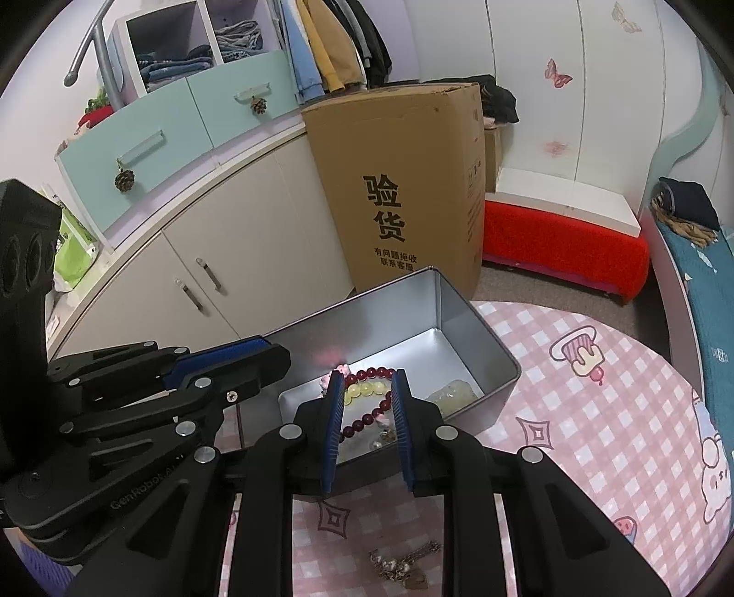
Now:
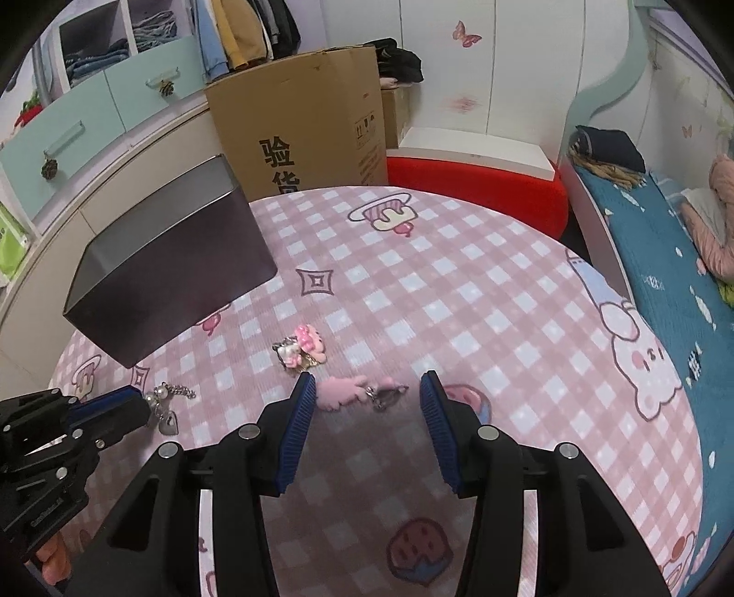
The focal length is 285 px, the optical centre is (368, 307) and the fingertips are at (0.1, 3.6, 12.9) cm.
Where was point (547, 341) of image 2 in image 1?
[672, 478]
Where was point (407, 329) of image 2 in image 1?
[602, 480]
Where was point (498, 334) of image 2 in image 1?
[650, 477]
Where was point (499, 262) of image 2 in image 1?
[656, 412]
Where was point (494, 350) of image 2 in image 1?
[646, 490]
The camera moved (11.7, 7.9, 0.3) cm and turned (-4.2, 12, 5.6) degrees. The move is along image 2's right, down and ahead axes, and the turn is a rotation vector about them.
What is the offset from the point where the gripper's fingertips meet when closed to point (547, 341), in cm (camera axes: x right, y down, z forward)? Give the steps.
In image 1: (672, 478)
Lens distortion: too large to triangulate
Estimated depth ~ 13.2 cm
Right of the camera ~ 9.7 cm
Down from the camera ~ 1.8 cm
From the fingertips = (right, down, depth) - fingertips = (9.7, 1.8, 13.2) - (0.1, 3.6, 12.9) = (9.6, -1.8, 0.3) cm
Would closing now pinch that exact spot? no
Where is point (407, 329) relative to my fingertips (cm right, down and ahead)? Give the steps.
In image 1: (602, 480)
Lens distortion: too large to triangulate
Estimated depth ~ 14.7 cm
Right of the camera = (x - centre x) * depth / focal length = (407 - 368) * 14.7 / 285 = 2.0 cm
Down from the camera = (y - centre y) * depth / focal length = (329 - 307) * 14.7 / 285 = 1.1 cm
From the fingertips = (right, down, depth) - fingertips = (2.0, 1.1, 14.7) - (0.1, 3.6, 12.9) = (1.9, -2.5, 1.8) cm
Would closing now pinch that exact spot? no
